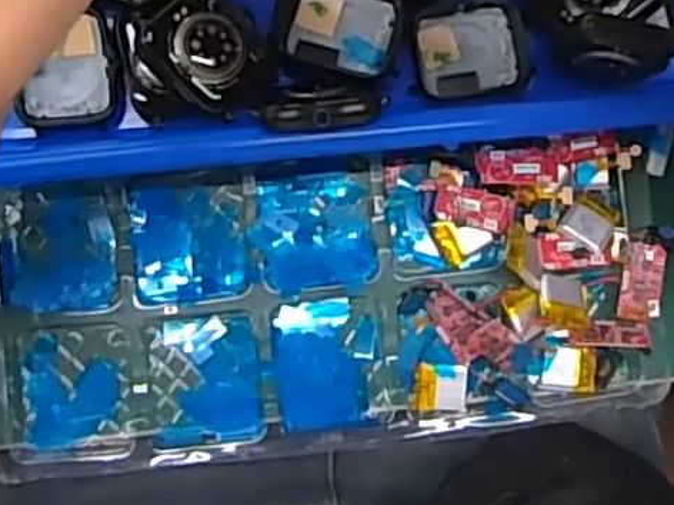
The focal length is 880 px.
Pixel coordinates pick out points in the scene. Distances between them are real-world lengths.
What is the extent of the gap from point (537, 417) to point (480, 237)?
0.07 m

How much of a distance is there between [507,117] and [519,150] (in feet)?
0.04

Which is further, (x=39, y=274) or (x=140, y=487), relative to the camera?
(x=140, y=487)

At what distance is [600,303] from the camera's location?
1.148 feet

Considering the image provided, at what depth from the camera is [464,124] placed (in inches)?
13.28

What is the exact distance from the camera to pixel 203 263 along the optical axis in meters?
0.34

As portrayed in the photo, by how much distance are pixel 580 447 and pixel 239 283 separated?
0.24 meters

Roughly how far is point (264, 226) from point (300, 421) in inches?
3.02

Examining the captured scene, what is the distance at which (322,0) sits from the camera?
1.063 ft

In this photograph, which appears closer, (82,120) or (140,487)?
(82,120)

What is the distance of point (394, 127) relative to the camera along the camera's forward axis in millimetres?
336

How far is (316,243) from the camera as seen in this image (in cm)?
34.4

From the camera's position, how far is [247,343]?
0.34m

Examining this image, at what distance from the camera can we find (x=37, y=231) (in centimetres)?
34.3

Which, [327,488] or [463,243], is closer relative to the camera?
[463,243]

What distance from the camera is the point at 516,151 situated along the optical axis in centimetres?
33.4

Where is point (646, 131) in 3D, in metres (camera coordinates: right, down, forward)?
(0.123, -0.048, 0.348)

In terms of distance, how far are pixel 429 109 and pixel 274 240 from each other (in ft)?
0.25

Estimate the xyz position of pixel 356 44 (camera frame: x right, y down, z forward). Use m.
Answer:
(0.007, -0.076, 0.320)

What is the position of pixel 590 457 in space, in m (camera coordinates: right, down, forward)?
(0.136, 0.110, 0.468)

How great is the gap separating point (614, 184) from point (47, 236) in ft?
0.73
